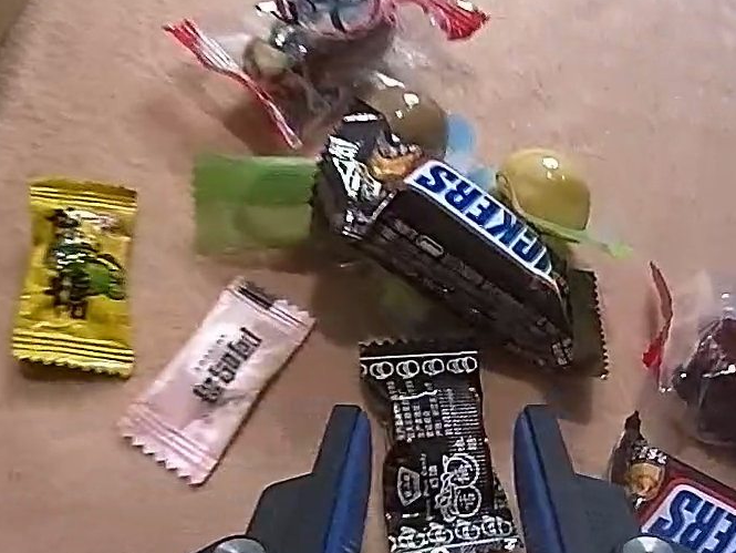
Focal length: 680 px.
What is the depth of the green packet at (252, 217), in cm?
16.6
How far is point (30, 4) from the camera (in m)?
0.187
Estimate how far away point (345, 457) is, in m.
0.102
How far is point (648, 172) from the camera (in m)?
0.228
